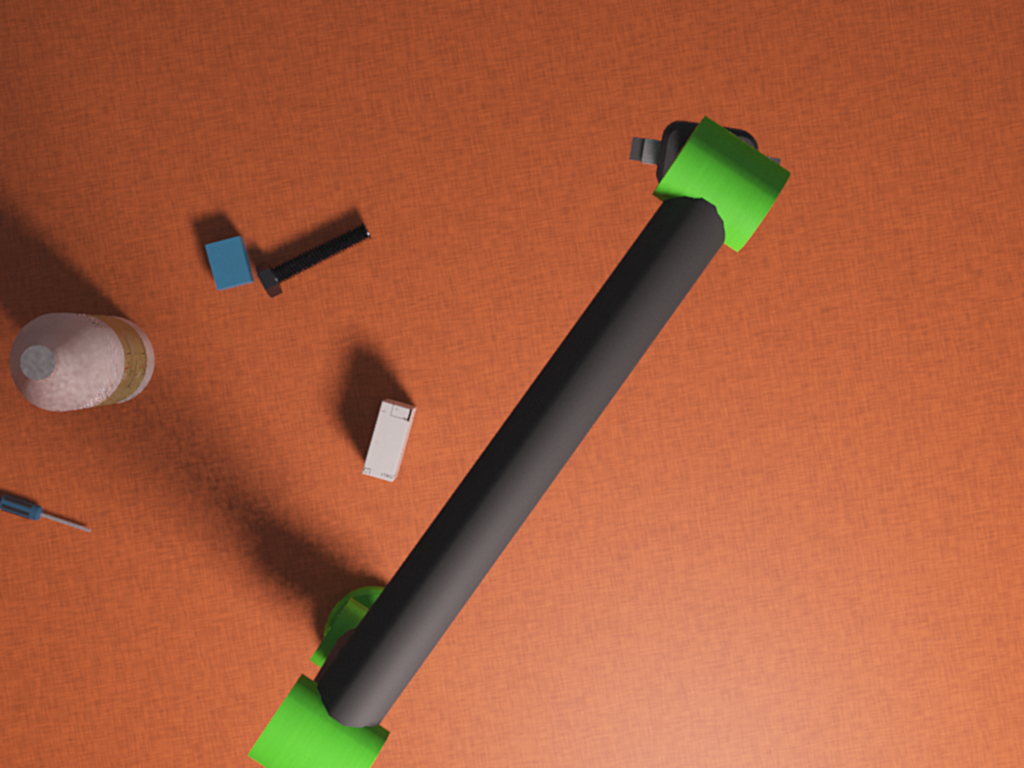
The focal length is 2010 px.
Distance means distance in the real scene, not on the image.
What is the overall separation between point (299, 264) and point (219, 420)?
178 millimetres

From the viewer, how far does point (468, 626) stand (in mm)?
2032

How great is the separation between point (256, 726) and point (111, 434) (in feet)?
1.079

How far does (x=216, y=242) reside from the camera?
6.542 ft

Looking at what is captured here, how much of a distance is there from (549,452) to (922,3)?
0.802m

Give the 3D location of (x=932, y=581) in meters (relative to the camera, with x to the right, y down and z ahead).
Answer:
(0.424, 0.199, 2.031)

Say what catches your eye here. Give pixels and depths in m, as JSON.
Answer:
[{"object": "bottle", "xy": [80, 361], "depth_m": 1.762}, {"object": "block", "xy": [230, 263], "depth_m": 1.994}]

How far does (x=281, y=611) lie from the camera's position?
6.666 feet

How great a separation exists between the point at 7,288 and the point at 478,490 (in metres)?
0.765

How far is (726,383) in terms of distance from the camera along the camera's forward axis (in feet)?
6.650

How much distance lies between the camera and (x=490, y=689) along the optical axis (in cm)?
203.3

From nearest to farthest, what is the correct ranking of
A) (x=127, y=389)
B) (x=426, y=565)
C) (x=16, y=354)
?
1. (x=426, y=565)
2. (x=16, y=354)
3. (x=127, y=389)

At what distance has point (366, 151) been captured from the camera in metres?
2.023

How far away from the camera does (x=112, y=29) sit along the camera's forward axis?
2.021 m

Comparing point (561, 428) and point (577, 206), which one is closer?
point (561, 428)

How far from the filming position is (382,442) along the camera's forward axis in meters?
1.946

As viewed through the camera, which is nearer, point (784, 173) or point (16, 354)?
point (784, 173)

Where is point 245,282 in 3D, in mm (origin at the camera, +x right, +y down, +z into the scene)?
(-264, -101, 1999)
